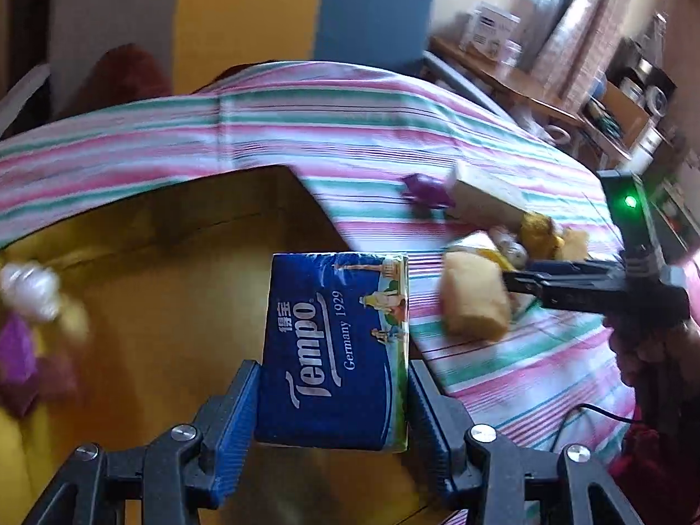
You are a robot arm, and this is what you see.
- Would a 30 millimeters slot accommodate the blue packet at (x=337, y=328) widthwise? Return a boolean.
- false
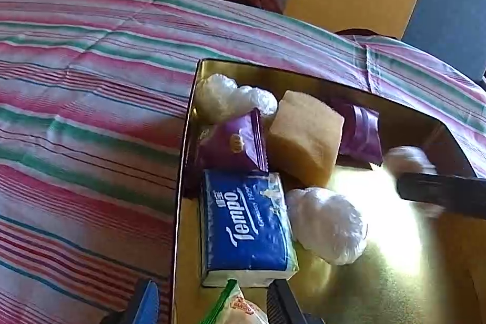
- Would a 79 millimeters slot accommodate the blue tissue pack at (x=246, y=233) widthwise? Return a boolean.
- true
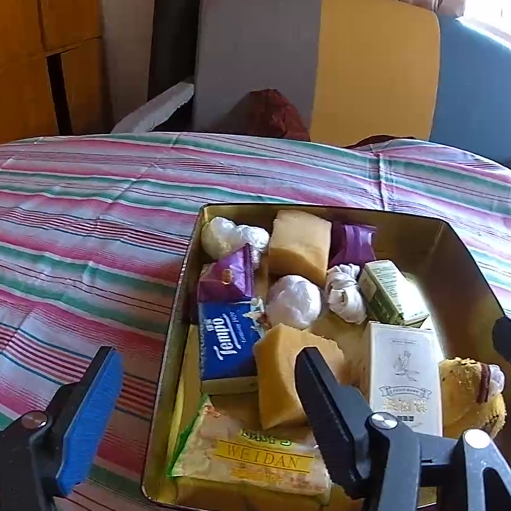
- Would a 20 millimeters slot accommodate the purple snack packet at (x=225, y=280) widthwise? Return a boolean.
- false
